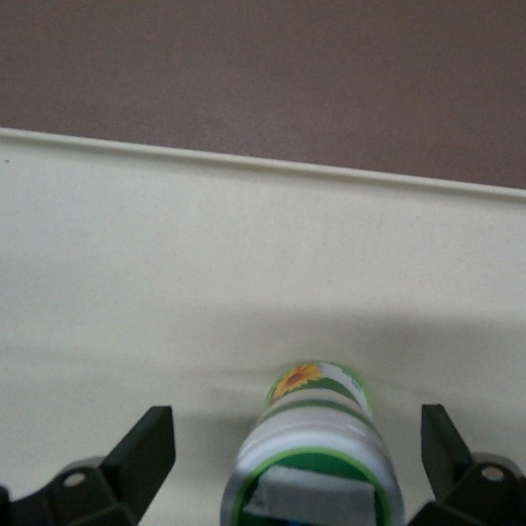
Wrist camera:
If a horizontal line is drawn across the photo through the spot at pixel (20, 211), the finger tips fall below it.
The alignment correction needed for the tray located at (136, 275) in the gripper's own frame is 0.08 metres left and 0.04 metres up.
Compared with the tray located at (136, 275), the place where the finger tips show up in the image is lower.
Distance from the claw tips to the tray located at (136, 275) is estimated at 0.11 metres.
